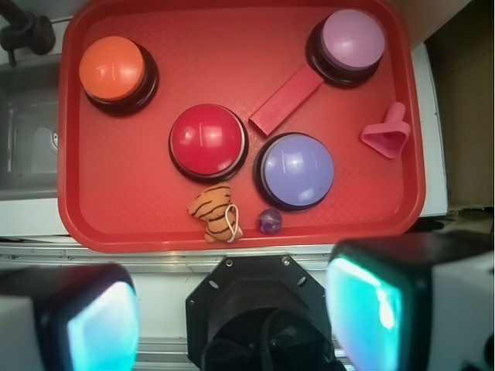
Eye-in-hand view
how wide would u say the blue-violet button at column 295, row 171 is 0.084 m.
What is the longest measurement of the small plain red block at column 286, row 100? 0.091 m.
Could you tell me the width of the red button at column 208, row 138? 0.083 m.
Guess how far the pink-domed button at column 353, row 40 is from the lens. 0.260 m.
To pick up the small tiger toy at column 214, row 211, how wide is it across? 0.039 m.
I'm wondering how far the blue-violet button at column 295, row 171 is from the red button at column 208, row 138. 0.096 m.
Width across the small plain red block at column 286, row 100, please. 0.029 m.
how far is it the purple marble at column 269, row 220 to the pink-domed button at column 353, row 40 0.212 m.
